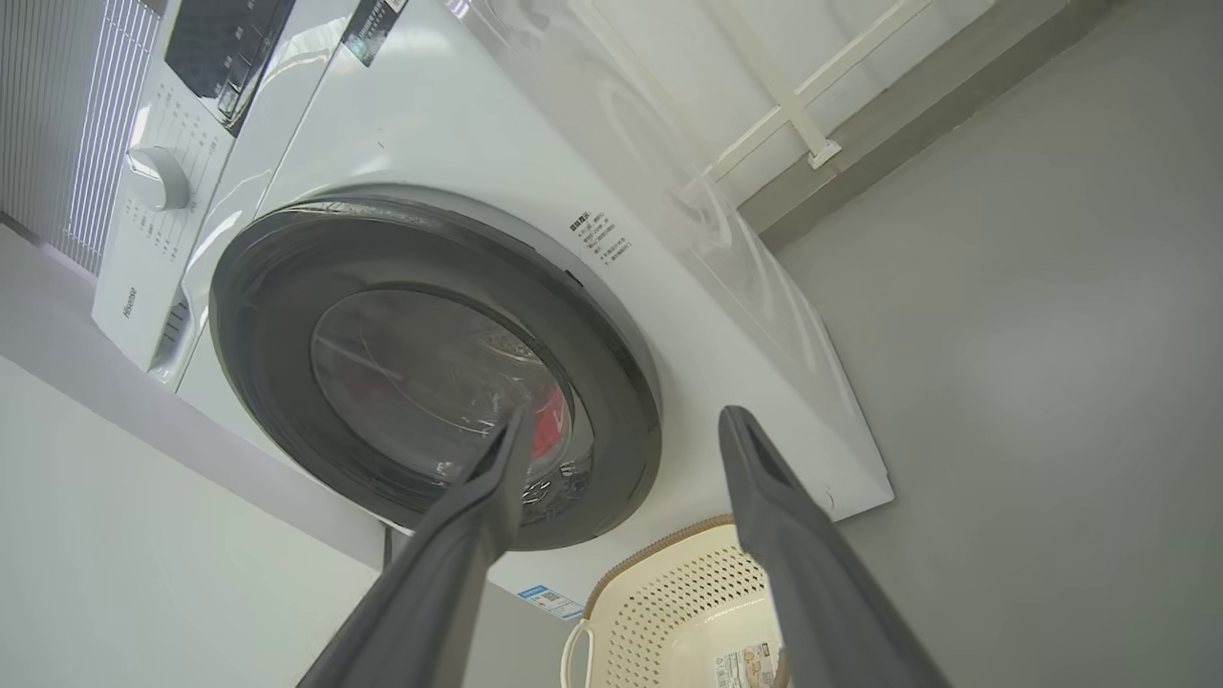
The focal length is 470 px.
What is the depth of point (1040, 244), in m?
0.65
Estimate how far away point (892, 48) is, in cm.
110.7
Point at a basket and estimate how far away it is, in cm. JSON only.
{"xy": [669, 591], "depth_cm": 65.7}
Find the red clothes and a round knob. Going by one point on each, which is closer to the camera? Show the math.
Red clothes: pixel (547, 432), depth: about 59.0 cm
Round knob: pixel (158, 177), depth: about 39.5 cm
Depths: 39.5 < 59.0
Closer: round knob
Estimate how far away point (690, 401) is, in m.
0.49
